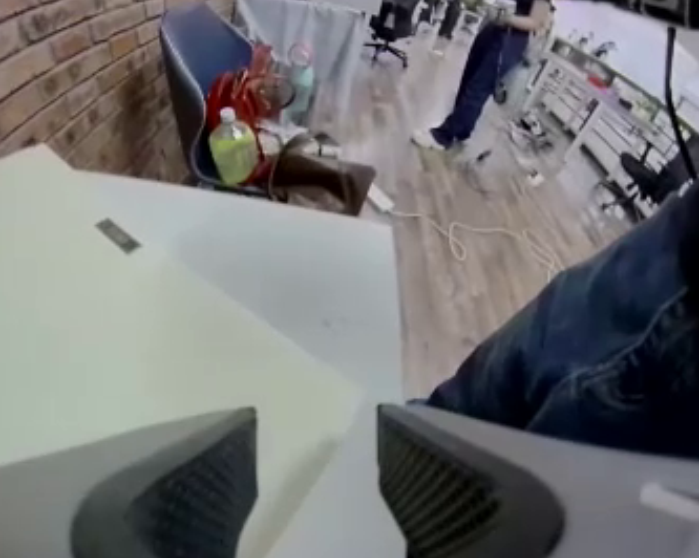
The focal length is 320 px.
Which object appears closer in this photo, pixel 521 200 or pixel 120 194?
pixel 120 194

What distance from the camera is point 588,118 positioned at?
2.410 meters

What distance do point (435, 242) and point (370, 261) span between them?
1248mm

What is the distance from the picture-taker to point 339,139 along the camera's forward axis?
1.797 m

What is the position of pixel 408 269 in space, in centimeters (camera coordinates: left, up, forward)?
(-24.5, 3.8, 130.8)

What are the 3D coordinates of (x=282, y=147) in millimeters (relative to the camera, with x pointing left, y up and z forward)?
(174, 349, 779)

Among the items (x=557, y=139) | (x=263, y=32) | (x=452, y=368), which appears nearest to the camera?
(x=452, y=368)

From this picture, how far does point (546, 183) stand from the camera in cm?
216.4

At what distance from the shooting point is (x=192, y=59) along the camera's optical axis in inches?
23.14

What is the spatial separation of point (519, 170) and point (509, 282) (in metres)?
1.213

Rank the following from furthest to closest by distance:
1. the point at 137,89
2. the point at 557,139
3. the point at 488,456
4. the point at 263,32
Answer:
the point at 557,139, the point at 263,32, the point at 137,89, the point at 488,456

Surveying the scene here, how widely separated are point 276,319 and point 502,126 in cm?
316.1

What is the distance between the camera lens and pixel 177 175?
106.4cm

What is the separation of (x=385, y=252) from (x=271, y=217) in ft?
0.353

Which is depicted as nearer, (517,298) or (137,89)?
(137,89)

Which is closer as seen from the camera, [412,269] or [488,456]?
[488,456]

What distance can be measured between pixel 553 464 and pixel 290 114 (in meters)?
1.035

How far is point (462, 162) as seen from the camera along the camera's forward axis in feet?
6.535

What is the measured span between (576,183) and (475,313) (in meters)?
2.011

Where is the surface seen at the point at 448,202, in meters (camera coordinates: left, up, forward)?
(-0.540, 0.411, 1.664)

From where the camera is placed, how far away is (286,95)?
2.686 ft

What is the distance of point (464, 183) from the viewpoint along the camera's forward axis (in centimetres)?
183.8

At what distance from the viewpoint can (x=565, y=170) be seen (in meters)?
2.441
